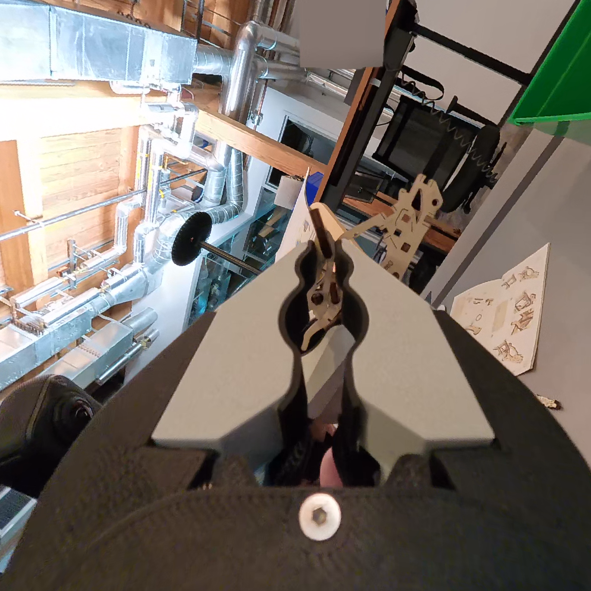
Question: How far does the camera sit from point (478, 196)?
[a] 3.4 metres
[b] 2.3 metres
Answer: a

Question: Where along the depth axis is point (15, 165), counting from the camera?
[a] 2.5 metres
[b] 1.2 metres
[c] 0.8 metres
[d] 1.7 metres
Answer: a

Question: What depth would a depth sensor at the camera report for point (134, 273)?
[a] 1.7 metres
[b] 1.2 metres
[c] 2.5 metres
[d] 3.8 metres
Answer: d

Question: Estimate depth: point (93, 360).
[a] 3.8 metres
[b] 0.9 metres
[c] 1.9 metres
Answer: a

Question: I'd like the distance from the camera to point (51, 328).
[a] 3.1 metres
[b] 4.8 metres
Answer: a

